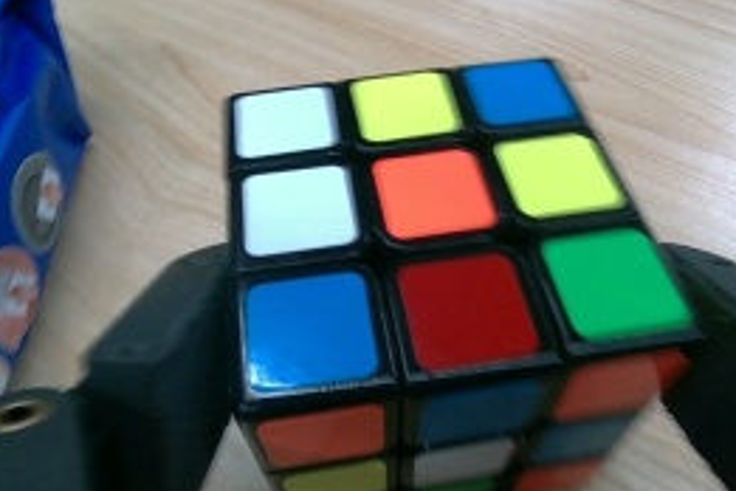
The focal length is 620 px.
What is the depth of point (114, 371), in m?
0.07
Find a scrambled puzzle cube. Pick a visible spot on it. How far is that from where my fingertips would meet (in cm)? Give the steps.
Where the fingertips would meet: at (444, 281), depth ≈ 11.2 cm
Scrambled puzzle cube: at (435, 196), depth ≈ 8.1 cm
Forward = object depth − fingertip depth = 8.1 − 11.2 = -3.1 cm
Right of the fingertips ≈ -0.4 cm
Down from the fingertips ≈ -1.3 cm
Distance = √(forward² + right² + down²) = √((-3.1)² + (-0.4)² + (-1.3)²) = 3.4 cm
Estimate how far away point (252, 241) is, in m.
0.08
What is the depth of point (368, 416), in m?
0.07
